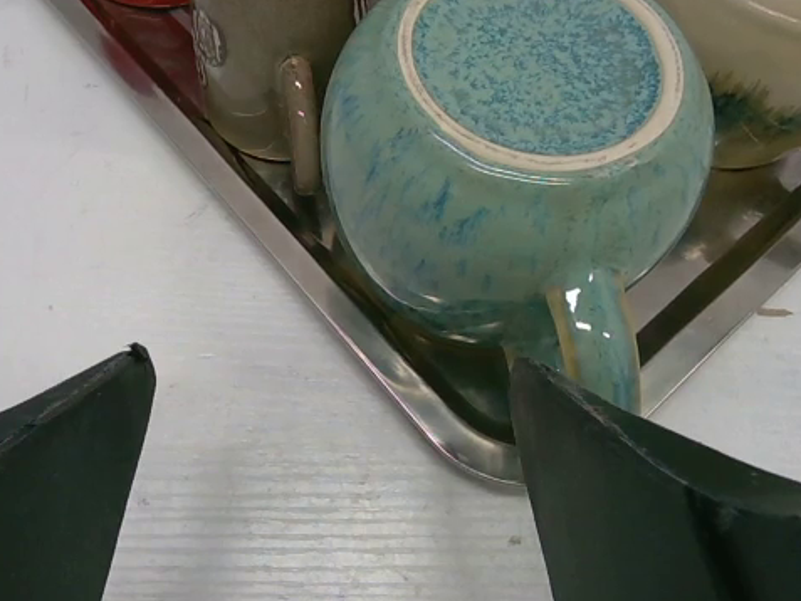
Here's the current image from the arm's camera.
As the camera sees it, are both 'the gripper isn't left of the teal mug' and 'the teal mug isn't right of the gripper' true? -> no
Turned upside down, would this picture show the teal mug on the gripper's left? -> yes
